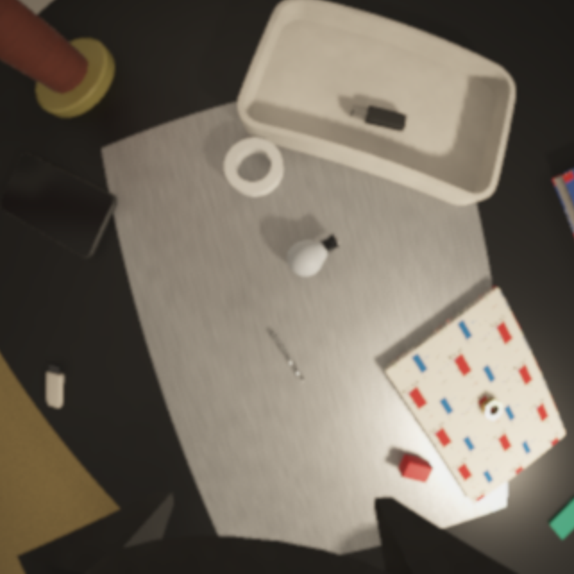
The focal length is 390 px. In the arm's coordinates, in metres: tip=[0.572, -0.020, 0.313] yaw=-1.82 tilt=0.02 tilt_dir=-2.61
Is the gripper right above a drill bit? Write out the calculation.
Drill bit: at (287, 354)
Going straight down, the gripper lands at: (287, 347)
Offset right in the image ≈ 0.000 m
Offset up in the image ≈ -0.006 m
Image right, in the arm's axes = (cos(yaw), sin(yaw)) = (cos(-1.82), sin(-1.82)) = (-0.247, -0.969)
Image up, in the arm's axes = (-sin(yaw), cos(yaw)) = (0.969, -0.247)
Move = offset right · image right + offset up · image up = 0.000 · (-0.247, -0.969) + (-0.006) · (0.969, -0.247) = (-0.006, 0.001) m
Target = tip + move = (0.572, -0.020) + (-0.006, 0.001) = (0.566, -0.019) m
Length of the move = √((-0.006)² + 0.001²) = 0.006 m
Lined up (within 0.02 m)? 0.006 < 0.02, so yes
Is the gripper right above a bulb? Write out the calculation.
Bulb: at (310, 254)
Going straight down, the gripper lands at: (287, 347)
Offset right in the image ≈ 0.020 m
Offset up in the image ≈ 0.085 m
Image right, in the arm's axes = (cos(yaw), sin(yaw)) = (cos(-1.82), sin(-1.82)) = (-0.247, -0.969)
Image up, in the arm's axes = (-sin(yaw), cos(yaw)) = (0.969, -0.247)
Move = offset right · image right + offset up · image up = 0.020 · (-0.247, -0.969) + 0.085 · (0.969, -0.247) = (0.077, -0.040) m
Target = tip + move = (0.572, -0.020) + (0.077, -0.040) = (0.649, -0.060) m
Length of the move = √(0.077² + (-0.040)²) = 0.087 m
Lined up (within 0.02 m)? 0.087 ≥ 0.02, so no
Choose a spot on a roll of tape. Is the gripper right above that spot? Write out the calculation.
Roll of tape: at (254, 149)
Going straight down, the gripper lands at: (287, 347)
Offset right in the image ≈ -0.030 m
Offset up in the image ≈ 0.182 m
Image right, in the arm's axes = (cos(yaw), sin(yaw)) = (cos(-1.82), sin(-1.82)) = (-0.247, -0.969)
Image up, in the arm's axes = (-sin(yaw), cos(yaw)) = (0.969, -0.247)
Move = offset right · image right + offset up · image up = -0.030 · (-0.247, -0.969) + 0.182 · (0.969, -0.247) = (0.184, -0.016) m
Target = tip + move = (0.572, -0.020) + (0.184, -0.016) = (0.756, -0.036) m
Length of the move = √(0.184² + (-0.016)²) = 0.185 m
Lined up (within 0.02 m)? 0.185 ≥ 0.02, so no
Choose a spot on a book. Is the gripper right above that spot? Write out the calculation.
Book: at (462, 385)
Going straight down, the gripper lands at: (287, 347)
Offset right in the image ≈ 0.172 m
Offset up in the image ≈ -0.036 m
Image right, in the arm's axes = (cos(yaw), sin(yaw)) = (cos(-1.82), sin(-1.82)) = (-0.247, -0.969)
Image up, in the arm's axes = (-sin(yaw), cos(yaw)) = (0.969, -0.247)
Move = offset right · image right + offset up · image up = 0.172 · (-0.247, -0.969) + (-0.036) · (0.969, -0.247) = (-0.077, -0.158) m
Target = tip + move = (0.572, -0.020) + (-0.077, -0.158) = (0.495, -0.178) m
Length of the move = √((-0.077)² + (-0.158)²) = 0.176 m
Lined up (within 0.02 m)? 0.176 ≥ 0.02, so no
